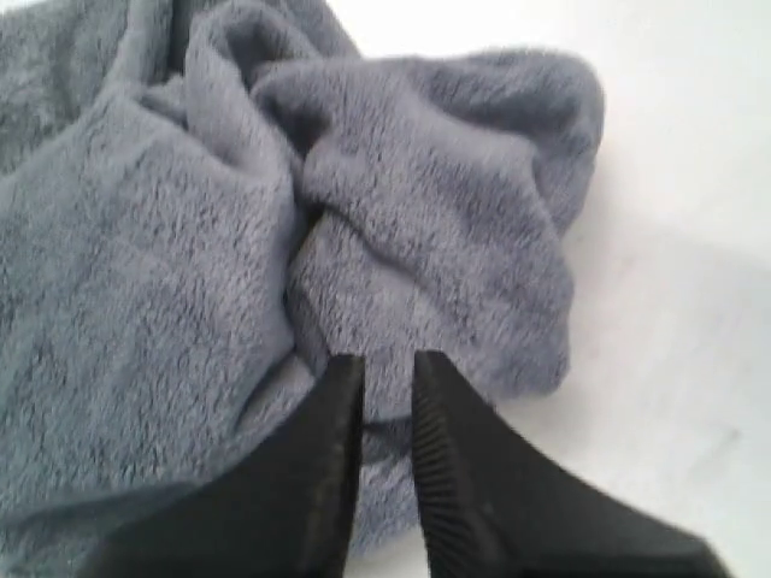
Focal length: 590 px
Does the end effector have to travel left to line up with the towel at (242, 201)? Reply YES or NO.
YES

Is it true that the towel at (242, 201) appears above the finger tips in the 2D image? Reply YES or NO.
YES

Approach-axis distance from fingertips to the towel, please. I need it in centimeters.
8.4 centimetres

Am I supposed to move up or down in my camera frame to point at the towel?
up

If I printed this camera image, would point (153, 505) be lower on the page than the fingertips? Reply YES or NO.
YES

